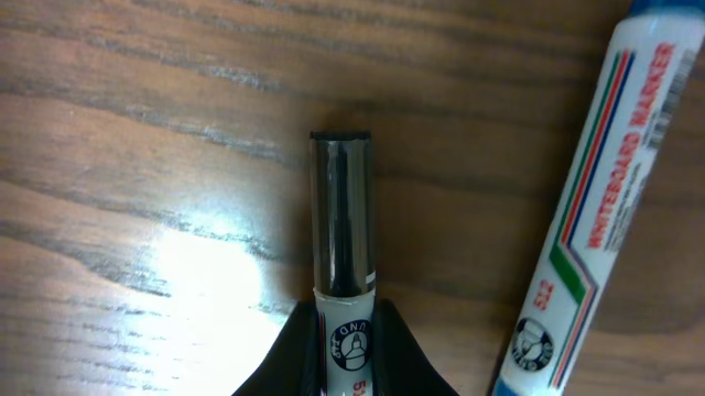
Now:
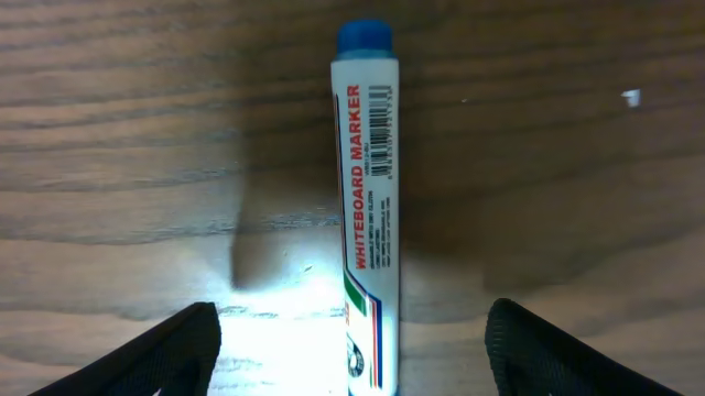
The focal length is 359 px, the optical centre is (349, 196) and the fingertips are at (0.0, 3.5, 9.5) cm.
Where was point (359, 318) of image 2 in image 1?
[566, 304]
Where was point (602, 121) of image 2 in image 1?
out of view
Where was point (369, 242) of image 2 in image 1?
[615, 219]
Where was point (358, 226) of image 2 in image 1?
[609, 198]
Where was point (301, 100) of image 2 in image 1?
[550, 55]
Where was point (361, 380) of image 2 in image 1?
[538, 376]
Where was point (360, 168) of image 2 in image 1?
[638, 136]
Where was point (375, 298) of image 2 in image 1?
[594, 284]
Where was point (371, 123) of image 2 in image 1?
[670, 89]
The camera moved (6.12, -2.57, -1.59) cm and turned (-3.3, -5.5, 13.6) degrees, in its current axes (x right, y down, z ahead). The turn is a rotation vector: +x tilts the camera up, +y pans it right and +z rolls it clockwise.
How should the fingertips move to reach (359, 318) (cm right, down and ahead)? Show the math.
Same point in image 1: (566, 304)
Lens distortion: small
Corrected for the turn = (566, 304) rotated by (3.3, 5.5, -13.6) degrees = (631, 228)
Disparity in x = 631 − 359 = 272 px
Pixels from centre = 631 − 349 = 282 px
Depth = (focal length × move right − pixels from centre × move ahead) / disparity = (359 × 6.12 − 282 × (-1.59)) / 272 = (2197.08 − (-448.38)) / 272 = 2645.46 / 272 = 9.7 cm
Right of the camera = (x − centre x) × depth / focal length = (359 − 349) × 9.7 / 359 = 0.3 cm
Down from the camera = (y − centre y) × depth / focal length = (318 − 196) × 9.7 / 359 = 3.3 cm
Offset = (right, down, depth) − fingertips = (0.3, 3.3, 9.7) − (0.0, 3.5, 9.5) = (0.3, -0.2, 0.2) cm
Between the fingers? yes
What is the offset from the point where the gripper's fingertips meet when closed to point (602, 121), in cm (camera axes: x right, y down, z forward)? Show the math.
Same point in image 1: out of view, so can't triangulate
Depth ≈ 9.5 cm
Right of the camera = (x − centre x) × depth / focal length = (602 − 349) × 9.5 / 359 = 6.7 cm
Down from the camera = (y − centre y) × depth / focal length = (121 − 196) × 9.5 / 359 = -2.0 cm
Offset = (right, down, depth) − fingertips = (6.7, -2.0, 9.5) − (0.0, 3.5, 9.5) = (6.7, -5.5, 0.0) cm
Between the fingers? no
